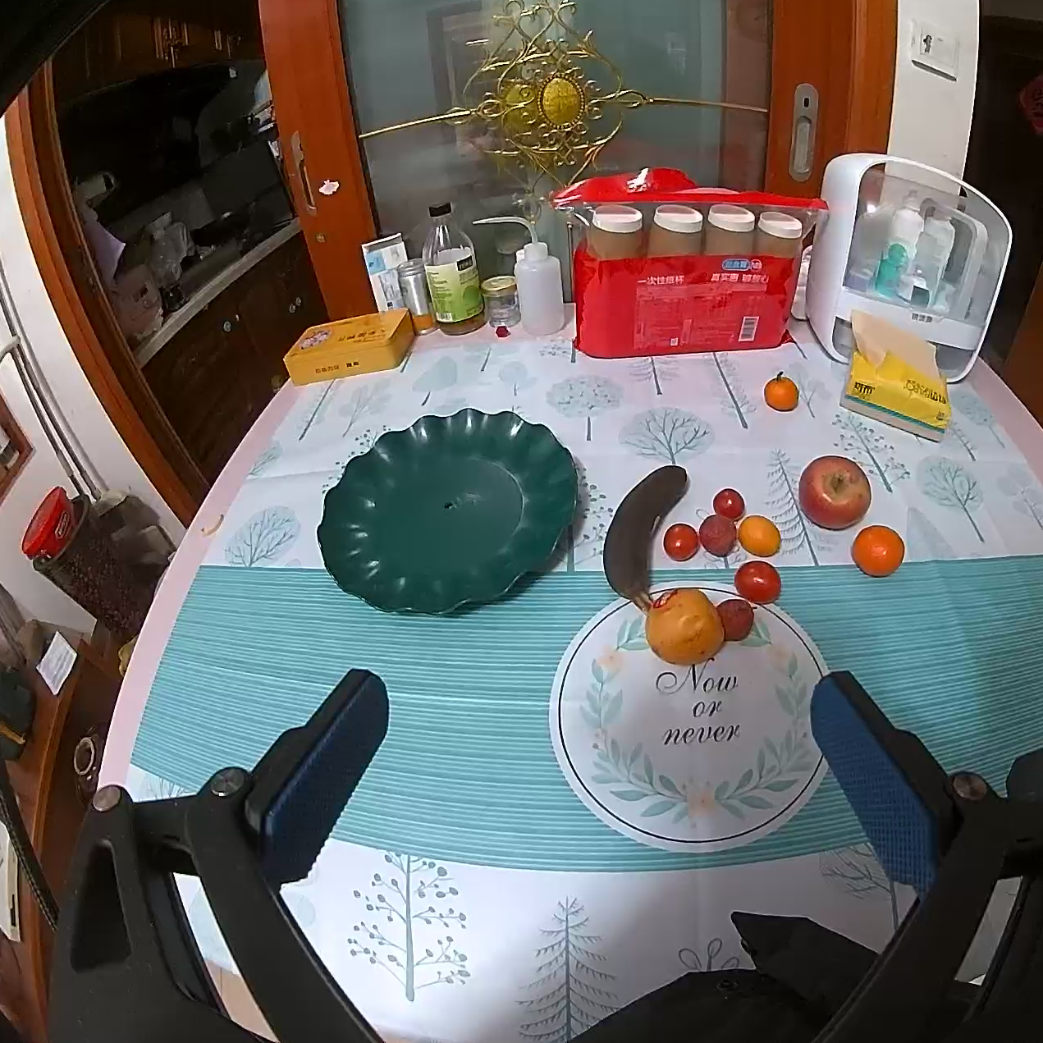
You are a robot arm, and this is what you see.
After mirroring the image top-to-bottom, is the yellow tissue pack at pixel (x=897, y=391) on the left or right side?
right
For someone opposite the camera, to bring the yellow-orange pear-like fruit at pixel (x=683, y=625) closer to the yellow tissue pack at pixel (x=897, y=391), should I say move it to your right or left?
left
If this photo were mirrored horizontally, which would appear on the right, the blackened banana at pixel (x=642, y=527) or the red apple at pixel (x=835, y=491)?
the blackened banana
